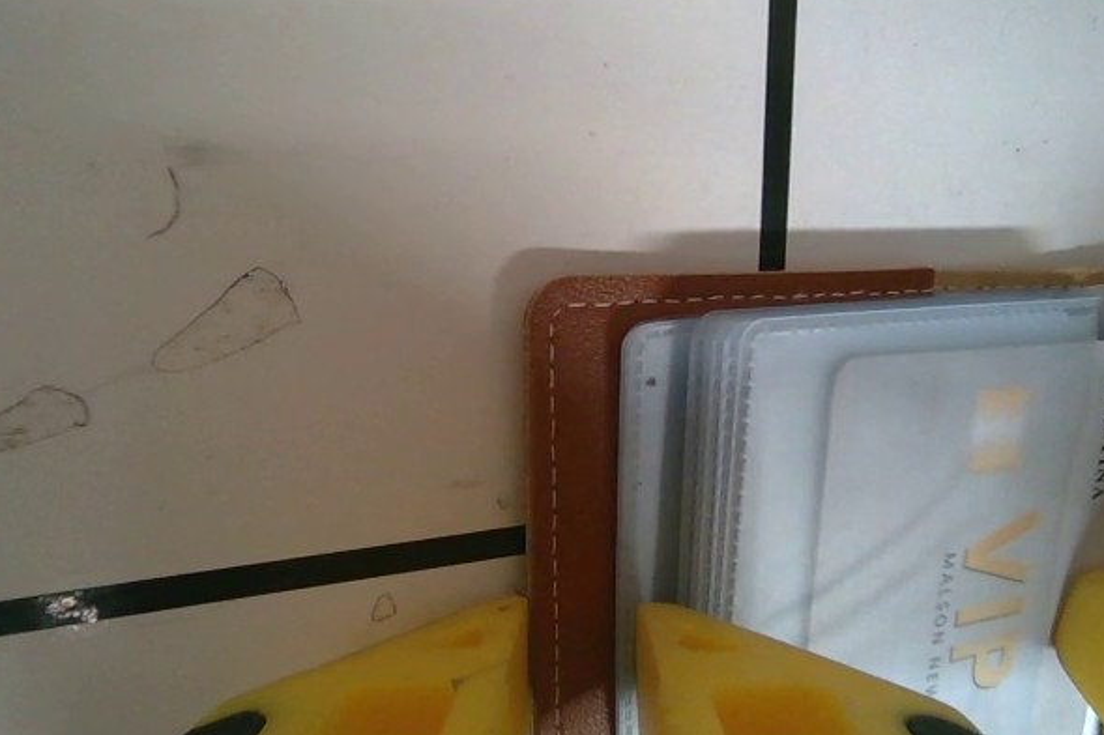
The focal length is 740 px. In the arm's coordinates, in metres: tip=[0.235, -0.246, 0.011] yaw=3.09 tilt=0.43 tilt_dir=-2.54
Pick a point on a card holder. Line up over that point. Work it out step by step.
Card holder: at (582, 317)
Where the gripper would land: (584, 636)
Error right in the picture ≈ 0.000 m
Error up in the picture ≈ 0.041 m
Picture right, in the arm's axes = (cos(yaw), sin(yaw)) = (cos(3.09), sin(3.09)) = (-0.999, 0.052)
Picture up, in the arm's axes = (-sin(yaw), cos(yaw)) = (-0.052, -0.999)
Move = error right × picture right + error up × picture up = 0.000 × (-0.999, 0.052) + 0.041 × (-0.052, -0.999) = (-0.002, -0.041) m
New position = tip + move = (0.235, -0.246) + (-0.002, -0.041) = (0.233, -0.287) m
Length of the move = √((-0.002)² + (-0.041)²) = 0.041 m
Lined up before moving (within 0.02 m)? 0.041 ≥ 0.02, so no
